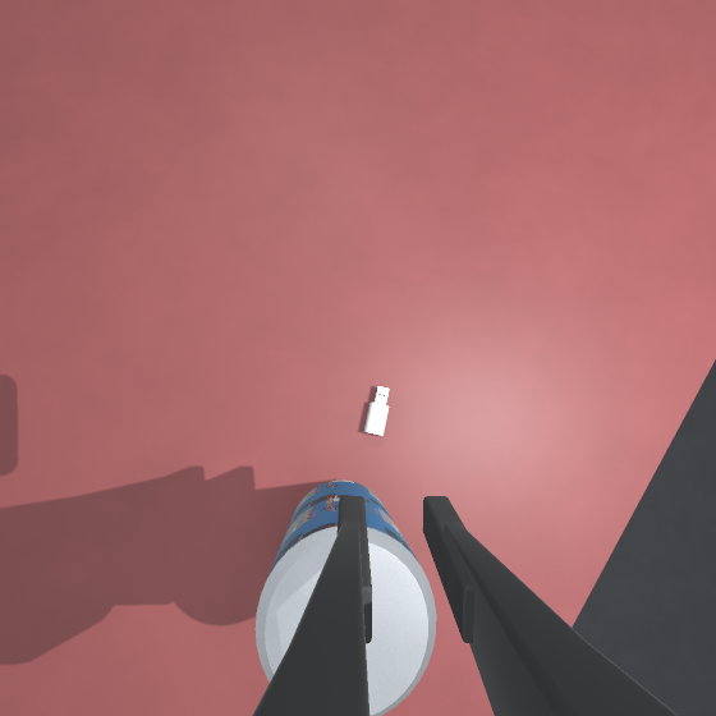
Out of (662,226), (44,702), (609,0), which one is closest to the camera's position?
(44,702)

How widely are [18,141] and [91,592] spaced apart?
32.5 cm

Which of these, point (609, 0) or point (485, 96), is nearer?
point (485, 96)

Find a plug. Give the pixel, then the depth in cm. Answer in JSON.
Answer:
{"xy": [377, 412], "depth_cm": 25.9}

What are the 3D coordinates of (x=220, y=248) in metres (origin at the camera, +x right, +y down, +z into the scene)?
(-0.102, -0.081, 0.281)

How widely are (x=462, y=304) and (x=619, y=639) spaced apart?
1166mm

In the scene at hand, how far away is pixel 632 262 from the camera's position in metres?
0.302

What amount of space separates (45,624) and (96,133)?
34.0 cm

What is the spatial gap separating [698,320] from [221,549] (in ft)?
1.284

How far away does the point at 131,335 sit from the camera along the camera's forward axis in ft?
0.874

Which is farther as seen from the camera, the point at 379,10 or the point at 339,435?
the point at 379,10

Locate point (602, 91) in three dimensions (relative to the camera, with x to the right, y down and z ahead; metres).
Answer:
(0.211, -0.230, 0.328)

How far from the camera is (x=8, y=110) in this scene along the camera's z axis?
288 millimetres

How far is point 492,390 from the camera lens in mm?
277

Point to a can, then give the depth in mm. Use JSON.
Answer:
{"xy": [391, 593], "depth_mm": 137}

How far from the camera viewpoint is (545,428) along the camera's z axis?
0.275 metres

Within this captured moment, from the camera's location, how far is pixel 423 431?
26.9 cm

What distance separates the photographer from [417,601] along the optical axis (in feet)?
0.450

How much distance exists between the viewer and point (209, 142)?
29.5 cm
